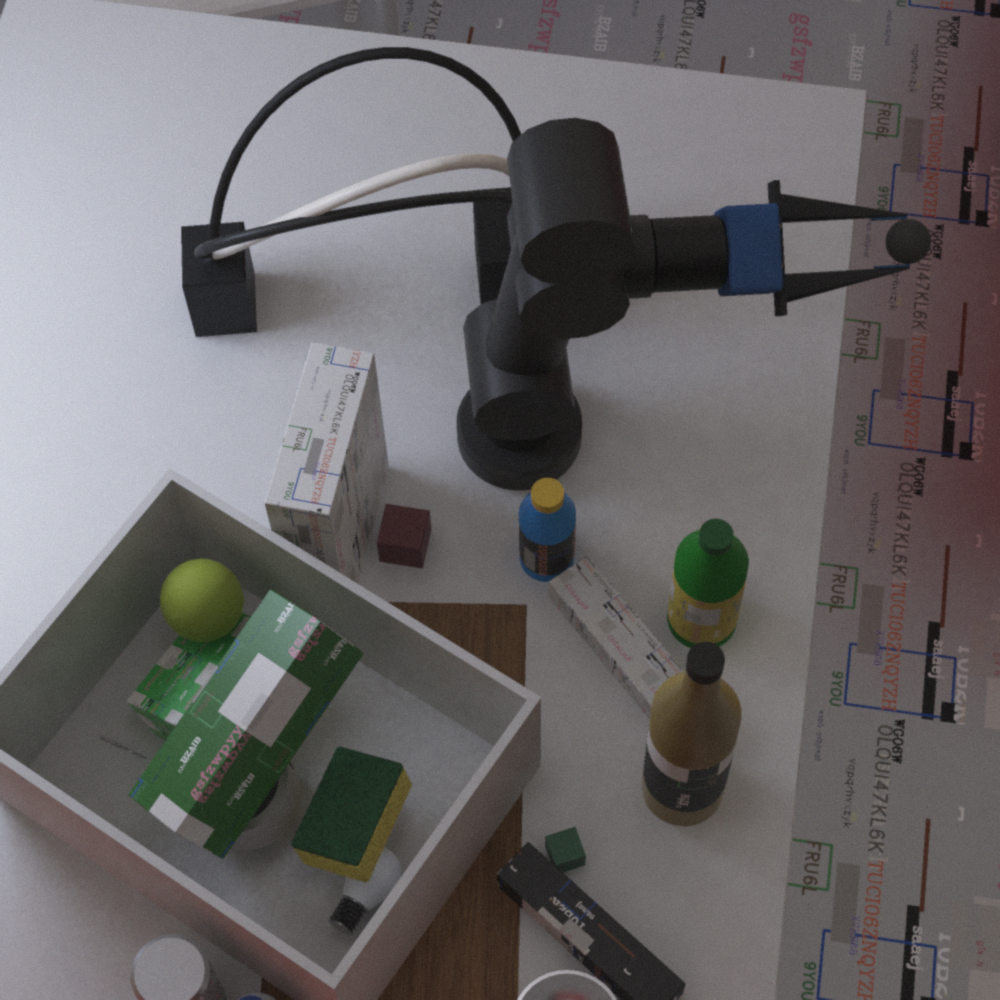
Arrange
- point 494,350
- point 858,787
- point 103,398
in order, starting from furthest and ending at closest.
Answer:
point 858,787 > point 103,398 > point 494,350

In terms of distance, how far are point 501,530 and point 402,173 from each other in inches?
14.45

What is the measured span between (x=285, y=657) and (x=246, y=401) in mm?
427

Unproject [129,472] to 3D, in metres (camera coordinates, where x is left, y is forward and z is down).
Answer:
(0.366, 2.122, -0.027)

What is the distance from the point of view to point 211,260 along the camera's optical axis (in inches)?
83.14

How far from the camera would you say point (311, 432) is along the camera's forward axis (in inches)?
74.38

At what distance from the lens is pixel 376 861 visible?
1.876m

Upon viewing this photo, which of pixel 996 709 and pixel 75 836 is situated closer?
pixel 75 836

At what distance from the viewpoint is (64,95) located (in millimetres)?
2333

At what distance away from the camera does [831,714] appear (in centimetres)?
278.1

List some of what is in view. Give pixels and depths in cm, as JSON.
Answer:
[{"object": "bottle", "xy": [546, 531], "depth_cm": 197.1}, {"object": "box", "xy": [586, 929], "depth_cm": 186.9}]

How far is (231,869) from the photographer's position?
1933mm

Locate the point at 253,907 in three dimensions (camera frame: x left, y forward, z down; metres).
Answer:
(0.220, 1.917, 0.364)

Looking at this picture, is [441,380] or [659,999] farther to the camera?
[441,380]

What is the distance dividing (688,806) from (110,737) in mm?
539

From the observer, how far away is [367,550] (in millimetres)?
2079

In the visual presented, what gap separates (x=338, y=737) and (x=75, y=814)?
0.943 ft

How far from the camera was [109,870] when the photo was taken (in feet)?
6.321
